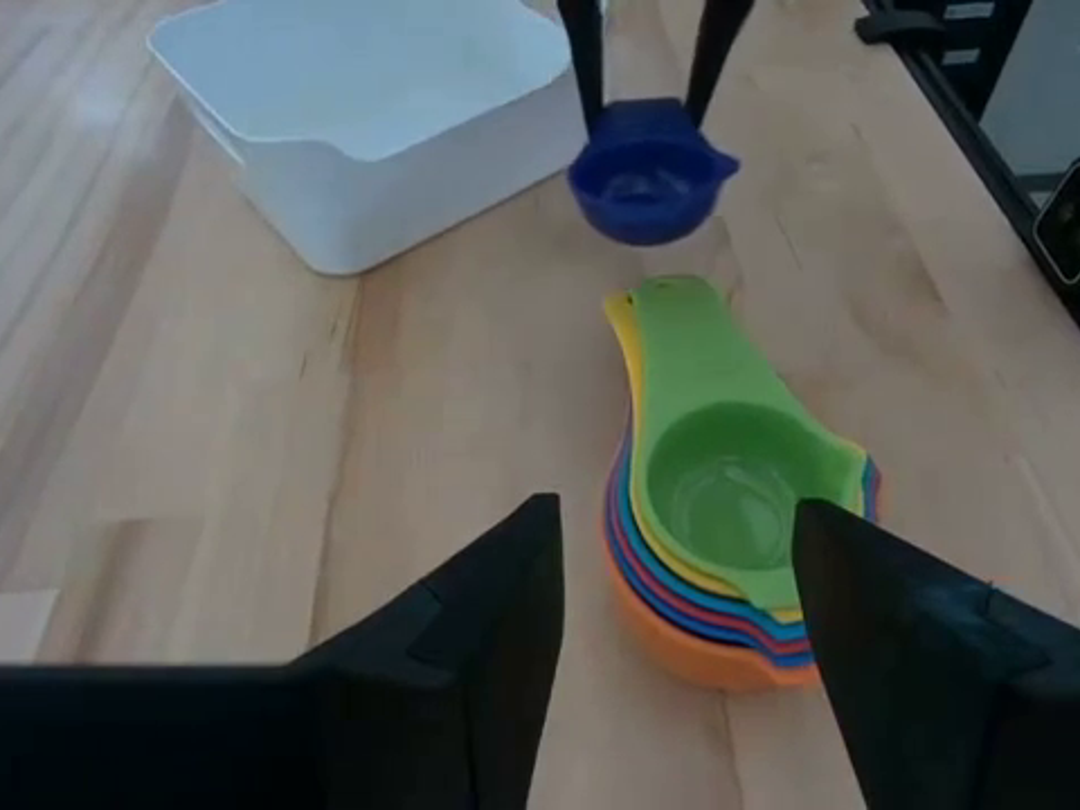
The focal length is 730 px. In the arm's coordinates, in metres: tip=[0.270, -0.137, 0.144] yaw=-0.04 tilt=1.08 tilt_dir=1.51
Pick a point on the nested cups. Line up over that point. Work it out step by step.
Nested cups: pixel (734, 529)
Going straight down, the gripper lands at: (649, 802)
Gap right in the picture ~ 0.024 m
Gap up in the picture ~ 0.060 m
Picture right, in the arm's axes = (cos(yaw), sin(yaw)) = (cos(-0.04), sin(-0.04)) = (0.999, -0.040)
Picture up, in the arm's axes = (-sin(yaw), cos(yaw)) = (0.040, 0.999)
Move = gap right * picture right + gap up * picture up = 0.024 * (0.999, -0.040) + 0.060 * (0.040, 0.999) = (0.026, 0.059) m
Target = tip + move = (0.270, -0.137) + (0.026, 0.059) = (0.296, -0.078) m
Length of the move = sqrt(0.026**2 + 0.059**2) = 0.064 m
Lined up already (within 0.02 m)? 0.064 >= 0.02, so no
